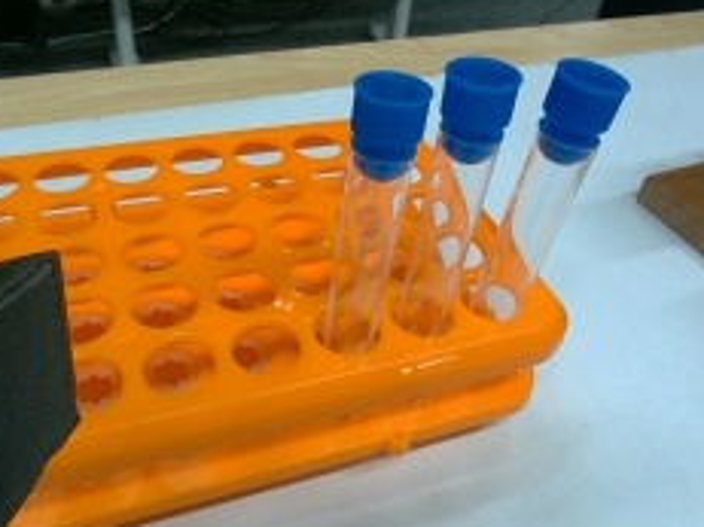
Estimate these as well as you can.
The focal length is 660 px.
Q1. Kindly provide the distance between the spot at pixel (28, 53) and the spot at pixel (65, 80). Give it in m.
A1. Around 1.568 m, point to point.

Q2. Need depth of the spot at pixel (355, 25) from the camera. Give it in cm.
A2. Approximately 203.6 cm.

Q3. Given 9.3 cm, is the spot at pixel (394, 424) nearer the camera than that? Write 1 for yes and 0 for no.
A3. 0

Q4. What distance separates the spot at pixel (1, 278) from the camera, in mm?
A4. Roughly 74 mm from the viewpoint.

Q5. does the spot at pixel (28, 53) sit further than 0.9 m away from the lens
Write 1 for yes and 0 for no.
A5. 1

